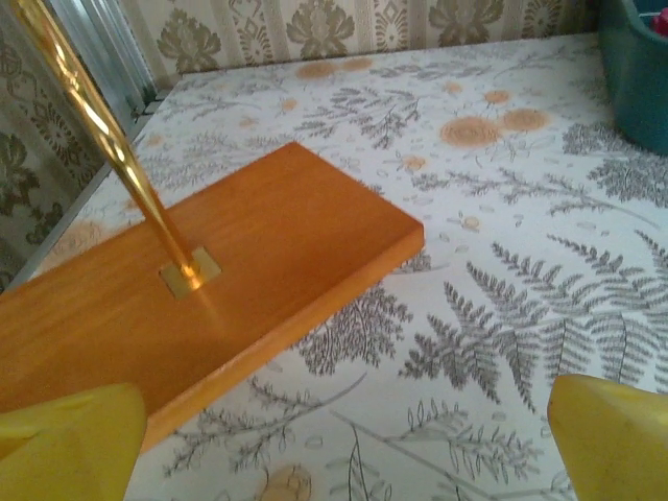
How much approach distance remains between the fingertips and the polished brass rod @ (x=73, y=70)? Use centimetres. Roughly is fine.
9cm.
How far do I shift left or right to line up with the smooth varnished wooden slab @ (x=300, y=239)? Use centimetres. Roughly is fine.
Left by 2cm.
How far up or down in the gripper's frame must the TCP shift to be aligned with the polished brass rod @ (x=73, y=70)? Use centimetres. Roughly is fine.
Up by 7cm.
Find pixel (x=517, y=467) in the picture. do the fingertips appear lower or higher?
Higher.
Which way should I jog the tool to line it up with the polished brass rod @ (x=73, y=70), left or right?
Left.
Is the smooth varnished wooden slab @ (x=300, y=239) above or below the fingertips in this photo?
Above.
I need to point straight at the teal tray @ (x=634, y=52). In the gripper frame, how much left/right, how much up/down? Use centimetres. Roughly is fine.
Right by 17cm, up by 7cm.
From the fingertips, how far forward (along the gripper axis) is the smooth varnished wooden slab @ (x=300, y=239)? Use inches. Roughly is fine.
5in.
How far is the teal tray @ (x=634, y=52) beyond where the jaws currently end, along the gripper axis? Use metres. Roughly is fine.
0.19m.
